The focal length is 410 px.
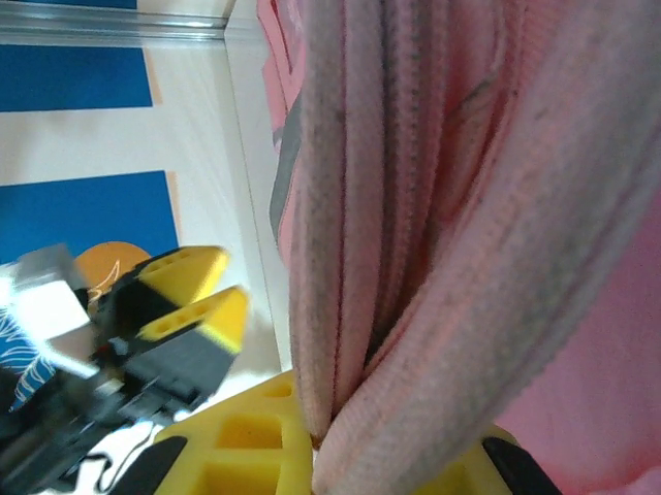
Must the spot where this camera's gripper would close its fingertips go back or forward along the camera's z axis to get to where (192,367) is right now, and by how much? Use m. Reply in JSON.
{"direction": "forward", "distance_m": 0.145}

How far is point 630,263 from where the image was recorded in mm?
165

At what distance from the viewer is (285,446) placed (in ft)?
0.203

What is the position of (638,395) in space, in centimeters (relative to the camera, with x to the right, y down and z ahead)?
(13.3, 6.4, 17.2)

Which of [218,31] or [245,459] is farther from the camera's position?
[218,31]

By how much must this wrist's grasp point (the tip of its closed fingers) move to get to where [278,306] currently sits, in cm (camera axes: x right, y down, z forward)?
(-8.4, 6.8, 58.6)

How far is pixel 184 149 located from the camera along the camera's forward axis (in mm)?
699

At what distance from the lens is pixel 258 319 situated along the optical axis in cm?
75.2

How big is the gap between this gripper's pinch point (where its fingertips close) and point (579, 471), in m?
0.187

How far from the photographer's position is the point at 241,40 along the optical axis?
60.7 cm

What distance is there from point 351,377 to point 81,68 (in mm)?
754

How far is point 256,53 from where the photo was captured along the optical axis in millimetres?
554

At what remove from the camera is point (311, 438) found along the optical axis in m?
0.064

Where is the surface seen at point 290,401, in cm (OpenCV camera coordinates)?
(-0.7, 2.9, 7.5)

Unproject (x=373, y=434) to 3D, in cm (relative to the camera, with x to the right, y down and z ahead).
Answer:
(0.7, 2.7, 5.8)

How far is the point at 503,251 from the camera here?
5.4 cm

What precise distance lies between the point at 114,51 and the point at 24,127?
0.184 m

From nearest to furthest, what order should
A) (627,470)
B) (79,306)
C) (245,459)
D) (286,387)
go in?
(245,459) → (286,387) → (627,470) → (79,306)

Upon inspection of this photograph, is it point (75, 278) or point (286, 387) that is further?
point (75, 278)

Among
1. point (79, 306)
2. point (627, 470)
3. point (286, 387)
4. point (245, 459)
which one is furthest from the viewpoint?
point (79, 306)

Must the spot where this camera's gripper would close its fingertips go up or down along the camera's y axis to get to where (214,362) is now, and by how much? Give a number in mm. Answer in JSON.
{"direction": "down", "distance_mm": 36}

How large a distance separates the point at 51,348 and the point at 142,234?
46.6cm

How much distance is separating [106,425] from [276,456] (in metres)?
0.263

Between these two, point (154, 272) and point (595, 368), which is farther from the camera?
point (154, 272)

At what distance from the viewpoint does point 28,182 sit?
1.989ft

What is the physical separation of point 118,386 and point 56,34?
621 millimetres
